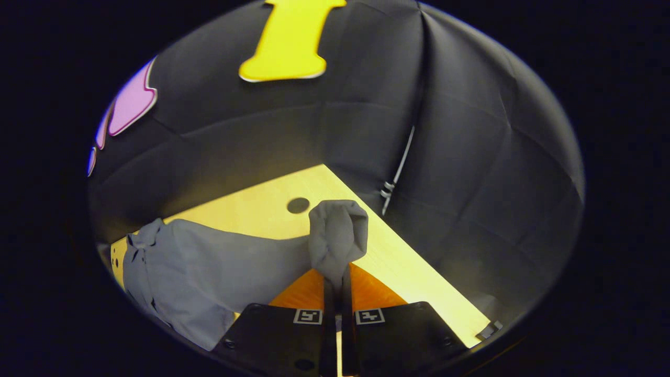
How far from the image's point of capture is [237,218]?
35.2 cm

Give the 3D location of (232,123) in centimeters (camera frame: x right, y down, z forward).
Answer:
(-20.6, -15.7, 26.2)

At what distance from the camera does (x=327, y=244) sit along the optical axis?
0.479ft

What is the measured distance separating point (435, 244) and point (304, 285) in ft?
2.06

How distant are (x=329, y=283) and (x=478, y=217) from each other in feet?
1.86

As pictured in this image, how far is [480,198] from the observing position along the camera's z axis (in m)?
0.39

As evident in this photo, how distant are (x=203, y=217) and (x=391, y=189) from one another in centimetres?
63.6

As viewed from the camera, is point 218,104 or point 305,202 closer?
point 218,104

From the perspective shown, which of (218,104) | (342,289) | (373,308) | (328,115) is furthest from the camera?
(328,115)

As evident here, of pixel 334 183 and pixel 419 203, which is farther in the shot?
pixel 419 203

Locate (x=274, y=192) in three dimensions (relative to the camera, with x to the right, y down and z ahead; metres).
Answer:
(-0.164, -0.002, 0.428)

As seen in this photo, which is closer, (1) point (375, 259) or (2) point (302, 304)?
(2) point (302, 304)

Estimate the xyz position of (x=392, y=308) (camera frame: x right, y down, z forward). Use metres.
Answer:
(0.030, 0.069, 0.064)

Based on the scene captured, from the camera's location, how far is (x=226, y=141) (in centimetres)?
28.4

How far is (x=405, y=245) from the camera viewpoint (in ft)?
0.99

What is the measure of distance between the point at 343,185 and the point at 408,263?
279mm

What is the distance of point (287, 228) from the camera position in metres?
0.34

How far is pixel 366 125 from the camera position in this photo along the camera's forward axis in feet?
1.47

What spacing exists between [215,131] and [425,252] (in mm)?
820

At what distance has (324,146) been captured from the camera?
1.525 ft

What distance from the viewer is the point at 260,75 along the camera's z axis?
209 millimetres

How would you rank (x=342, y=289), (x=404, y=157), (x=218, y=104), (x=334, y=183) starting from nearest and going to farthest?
(x=342, y=289)
(x=218, y=104)
(x=334, y=183)
(x=404, y=157)

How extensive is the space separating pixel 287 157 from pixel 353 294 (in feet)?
1.35
